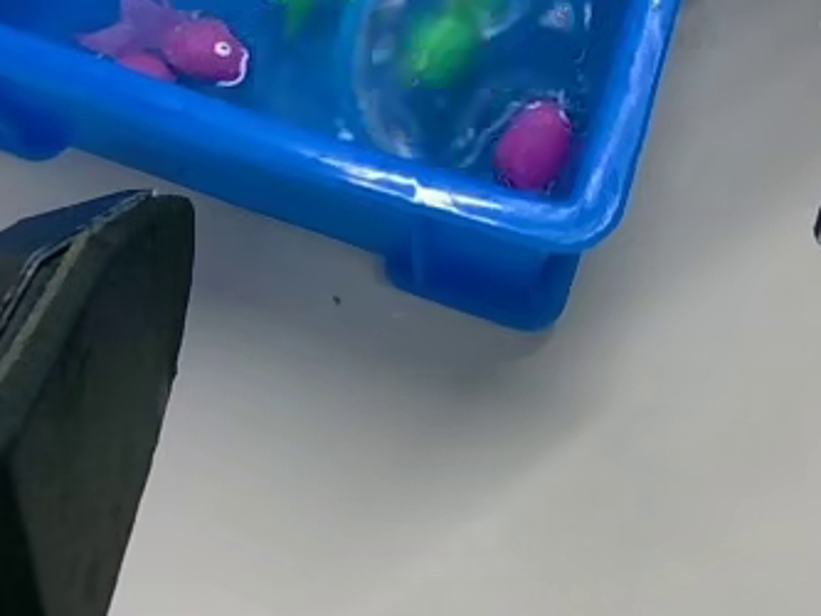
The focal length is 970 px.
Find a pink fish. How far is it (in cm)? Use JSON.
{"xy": [198, 45], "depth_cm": 24.2}
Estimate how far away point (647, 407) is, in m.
0.240
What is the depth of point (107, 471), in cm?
7.4
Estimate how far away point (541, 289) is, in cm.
23.1
